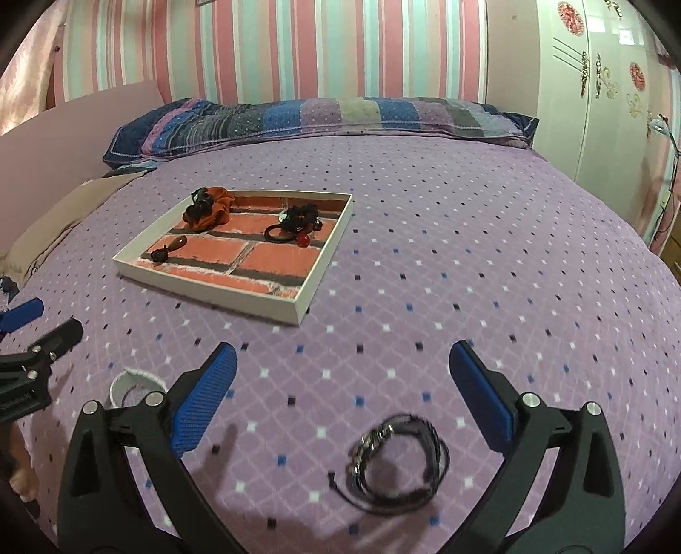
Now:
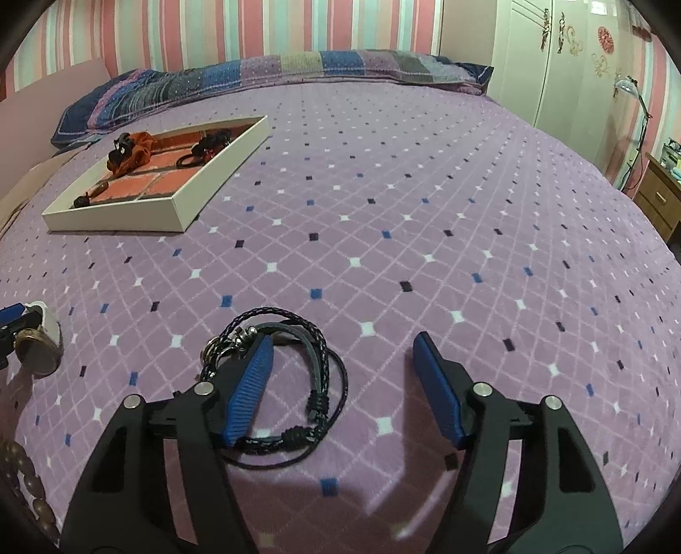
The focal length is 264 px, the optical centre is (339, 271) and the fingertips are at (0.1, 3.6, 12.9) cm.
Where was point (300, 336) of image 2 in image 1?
[423, 432]
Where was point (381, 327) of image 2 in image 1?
[469, 420]
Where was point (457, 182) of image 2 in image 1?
[520, 280]
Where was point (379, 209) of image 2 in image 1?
[463, 316]
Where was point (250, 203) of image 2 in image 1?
[357, 303]
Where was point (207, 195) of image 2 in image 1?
[314, 289]
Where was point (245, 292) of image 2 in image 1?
[374, 395]
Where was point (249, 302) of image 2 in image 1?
[379, 403]
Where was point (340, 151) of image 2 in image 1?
[422, 242]
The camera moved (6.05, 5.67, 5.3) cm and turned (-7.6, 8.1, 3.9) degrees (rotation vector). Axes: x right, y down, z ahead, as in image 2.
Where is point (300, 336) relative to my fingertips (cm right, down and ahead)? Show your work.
In image 1: (423, 432)
Lens distortion: too large to triangulate
Estimated depth: about 11.9 cm
Right of the camera = (x - centre x) * depth / focal length = (300 - 339) * 11.9 / 264 = -1.8 cm
Down from the camera = (y - centre y) * depth / focal length = (336 - 271) * 11.9 / 264 = 2.9 cm
From the fingertips = (right, down, depth) - fingertips = (-1.8, 2.9, 11.9) - (0.1, 3.6, 12.9) = (-1.9, -0.7, -1.0) cm
Is that point where the fingertips would close? yes
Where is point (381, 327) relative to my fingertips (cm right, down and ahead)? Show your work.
In image 1: (469, 420)
Lens distortion: too large to triangulate
Estimated depth: about 13.5 cm
Right of the camera = (x - centre x) * depth / focal length = (381 - 339) * 13.5 / 264 = 2.1 cm
Down from the camera = (y - centre y) * depth / focal length = (327 - 271) * 13.5 / 264 = 2.9 cm
From the fingertips = (right, down, depth) - fingertips = (2.1, 2.9, 13.5) - (0.1, 3.6, 12.9) = (2.0, -0.7, 0.6) cm
Is that point where the fingertips would close? maybe
